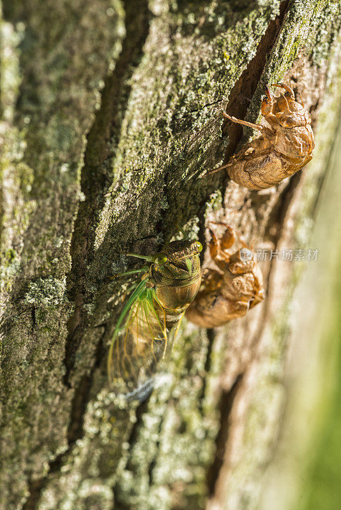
Find the true width of the cicada at pixel column 153, row 317. -> Just about 0.6 inches.
Tell me the distance from the viewpoint to the cicada at pixel column 153, row 317. -> Close to 5.9 inches.
